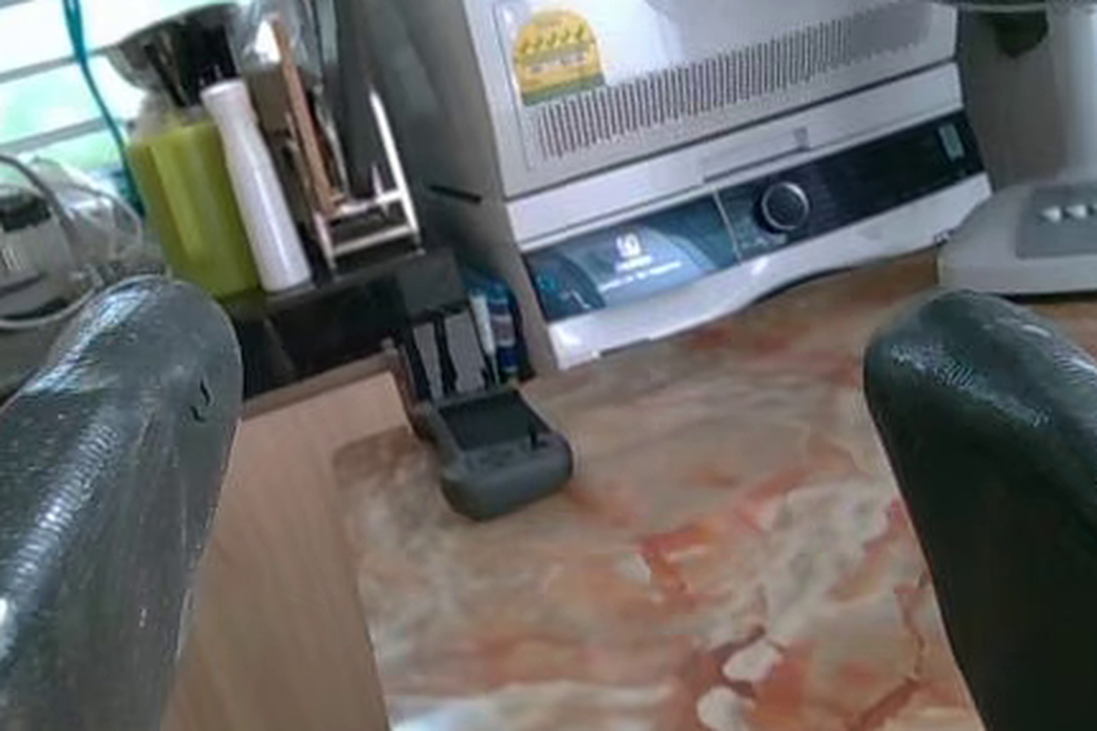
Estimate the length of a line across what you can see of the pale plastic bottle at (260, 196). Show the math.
Real size ≈ 23.2 cm
Edge pixels: (223, 81), (290, 289)
Apparent size = √((290 - 223)² + (289 - 81)²) = 219 px
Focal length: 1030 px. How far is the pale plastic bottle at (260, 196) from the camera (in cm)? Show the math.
Depth = focal length · real size / apparent size = 1030 · 23.2 / 219 = 109.1 cm
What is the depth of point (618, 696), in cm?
46.5
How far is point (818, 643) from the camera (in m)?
0.463
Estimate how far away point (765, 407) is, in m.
0.730
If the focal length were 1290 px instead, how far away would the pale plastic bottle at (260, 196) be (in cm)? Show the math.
Depth = focal length · real size / apparent size = 1290 · 23.2 / 219 = 136.7 cm
